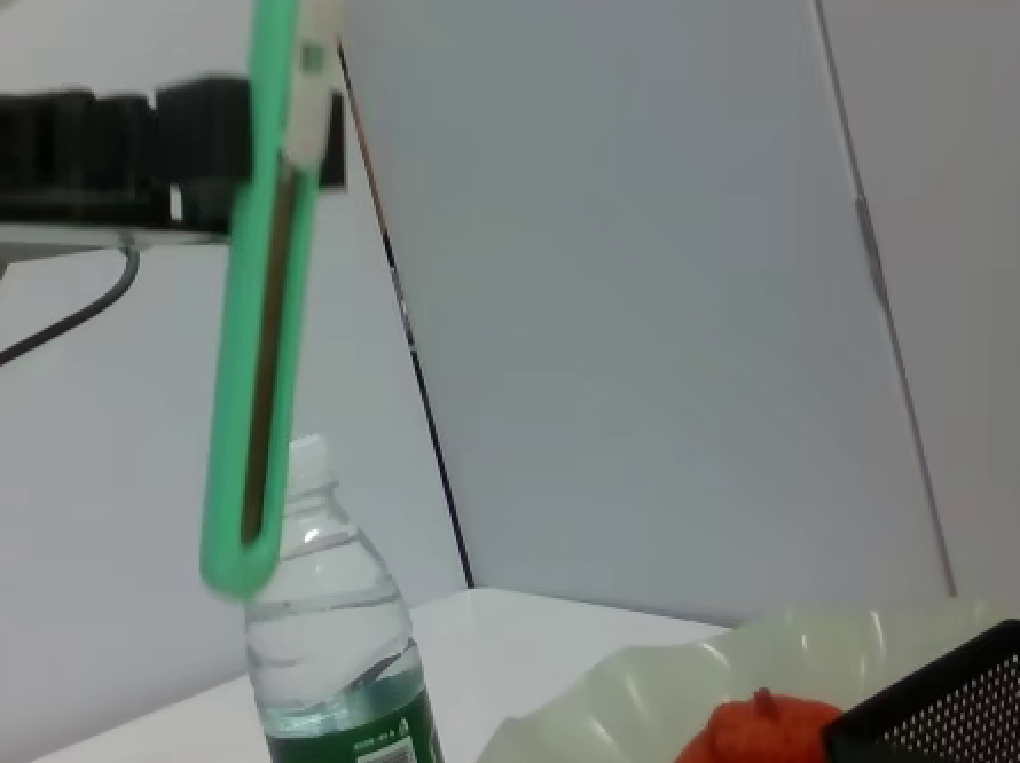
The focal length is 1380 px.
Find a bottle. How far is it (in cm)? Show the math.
Location: (347, 709)
Edge pixels: (250, 674), (411, 637)
Span in pixels = √((411 − 250)² + (674 − 637)²) = 165 px
True span ≈ 5.8 cm
Depth = focal length × true span ÷ span in pixels = 1380 × 5.8 ÷ 165 = 48.5 cm
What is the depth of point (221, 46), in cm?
91.7
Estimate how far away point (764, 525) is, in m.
0.713
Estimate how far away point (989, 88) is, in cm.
54.7
